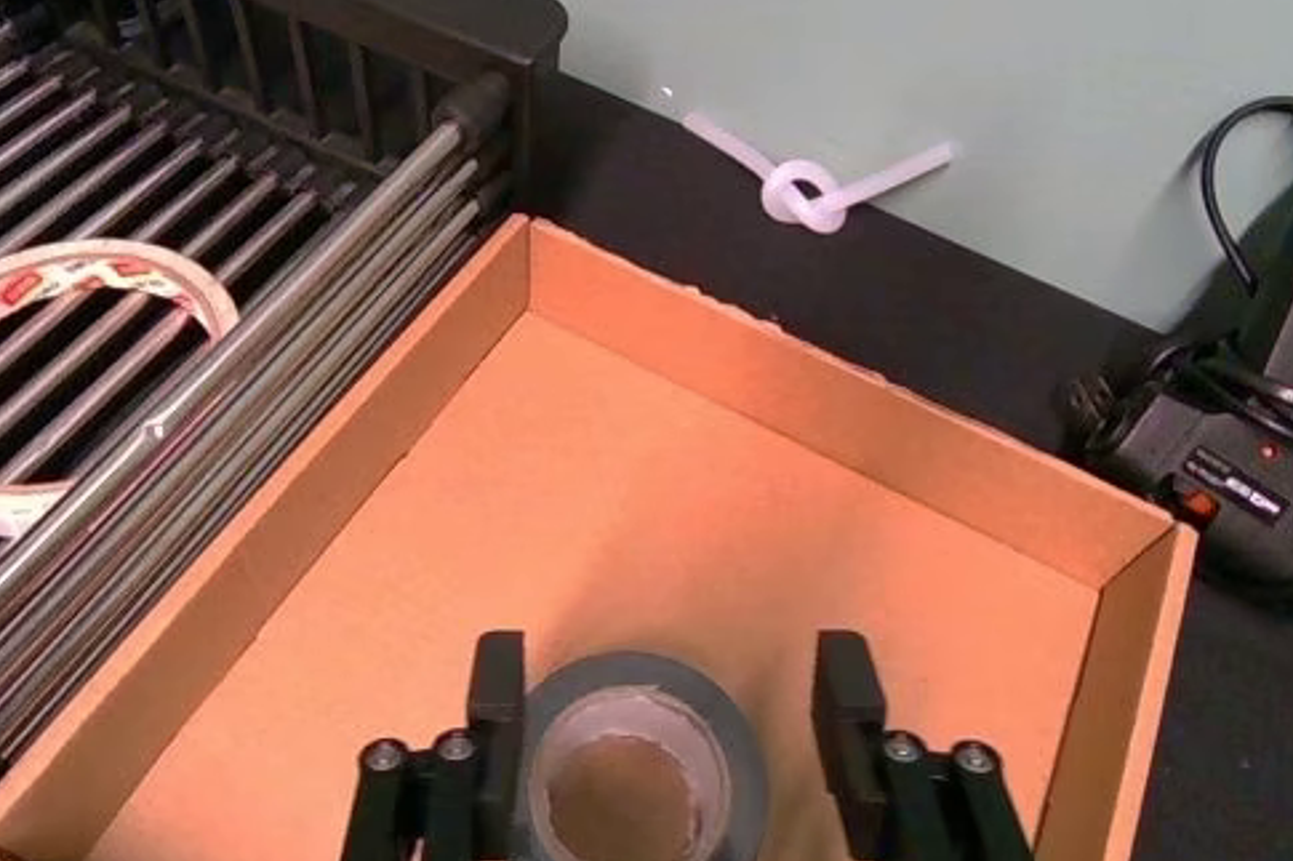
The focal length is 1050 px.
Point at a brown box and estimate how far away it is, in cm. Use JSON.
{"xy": [590, 459], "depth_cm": 30.2}
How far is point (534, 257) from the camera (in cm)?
31.6
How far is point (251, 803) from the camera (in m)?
0.238
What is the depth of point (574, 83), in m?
0.410
